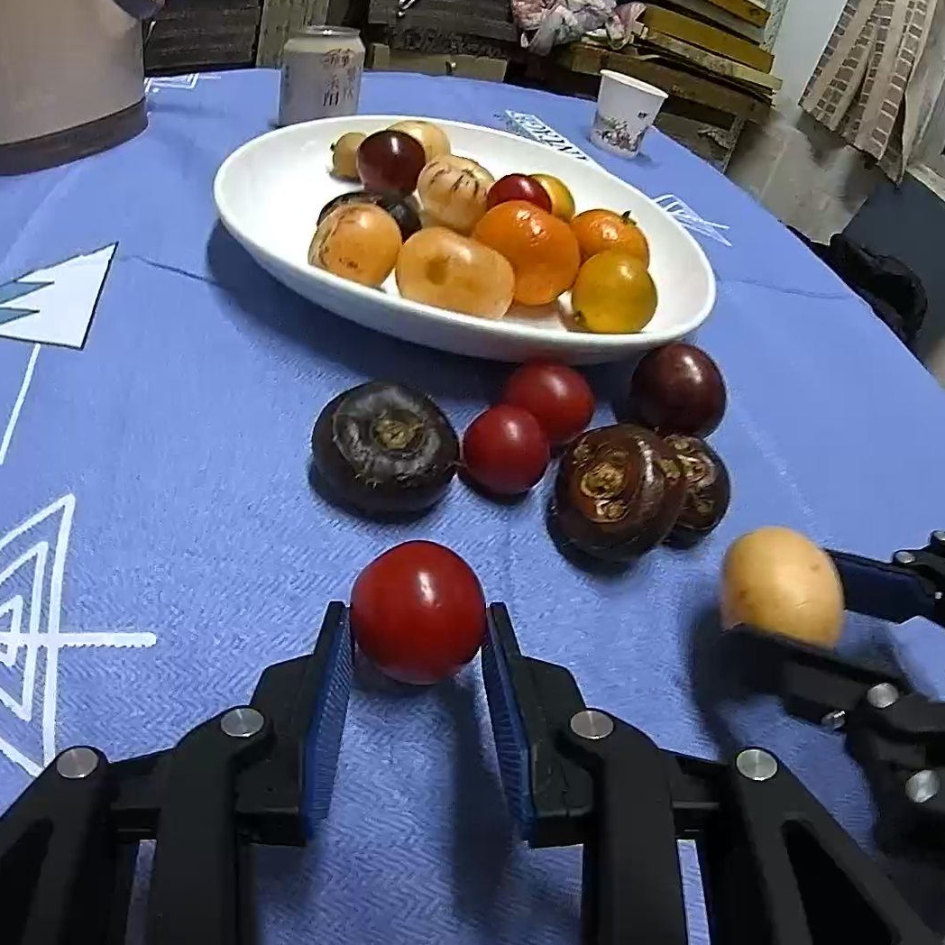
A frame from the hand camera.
Need the farther of the pale round fruit seen at (x=778, y=579) and the white plate from the camera. the white plate
Please work out how wide the small red tomato seen at (x=417, y=603) is. A rough figure will do. Don't use digits. twenty-nine millimetres
Is the can farther from the camera than the small red tomato seen at (x=417, y=603), or is it the other way around? the can
Judging from the image, how far is the pale round fruit seen at (x=778, y=579) from the white plate seen at (x=272, y=188)? A rough figure will do. Don't use digits. two hundred eighty-nine millimetres
